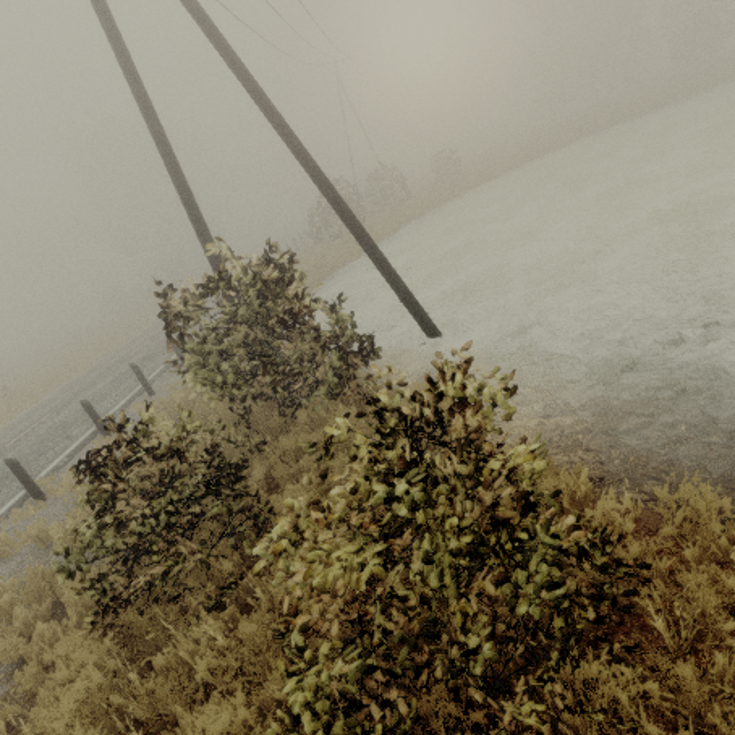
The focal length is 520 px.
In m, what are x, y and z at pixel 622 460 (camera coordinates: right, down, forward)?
(2.54, 0.94, 5.08)

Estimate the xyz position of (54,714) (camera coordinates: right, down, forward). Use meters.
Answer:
(-2.51, 2.79, 3.96)

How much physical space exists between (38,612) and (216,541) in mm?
2704

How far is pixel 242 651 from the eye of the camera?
12.8 ft

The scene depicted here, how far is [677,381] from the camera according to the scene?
19.8 feet

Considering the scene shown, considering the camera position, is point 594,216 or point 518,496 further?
point 594,216

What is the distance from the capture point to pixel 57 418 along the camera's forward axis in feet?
51.9

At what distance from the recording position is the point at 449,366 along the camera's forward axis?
2584 mm

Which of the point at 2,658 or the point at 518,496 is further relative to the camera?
the point at 2,658

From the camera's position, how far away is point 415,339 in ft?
36.6

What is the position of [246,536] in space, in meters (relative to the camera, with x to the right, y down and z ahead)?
(-1.30, 1.84, 5.47)

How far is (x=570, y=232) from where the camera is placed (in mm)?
14857

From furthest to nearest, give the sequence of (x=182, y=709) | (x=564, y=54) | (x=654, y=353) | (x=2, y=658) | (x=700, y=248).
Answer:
(x=564, y=54) → (x=700, y=248) → (x=654, y=353) → (x=2, y=658) → (x=182, y=709)

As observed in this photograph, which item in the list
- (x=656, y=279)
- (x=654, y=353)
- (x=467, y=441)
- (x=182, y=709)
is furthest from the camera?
(x=656, y=279)

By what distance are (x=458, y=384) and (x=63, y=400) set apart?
62.9ft

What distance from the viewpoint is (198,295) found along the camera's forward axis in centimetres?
775

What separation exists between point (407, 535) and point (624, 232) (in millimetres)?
12530

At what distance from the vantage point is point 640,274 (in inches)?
387

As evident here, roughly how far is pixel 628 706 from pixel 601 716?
1.28 ft

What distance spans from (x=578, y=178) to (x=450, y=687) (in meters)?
23.8

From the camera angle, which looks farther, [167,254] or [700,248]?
[167,254]

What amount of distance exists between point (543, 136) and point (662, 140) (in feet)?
68.9
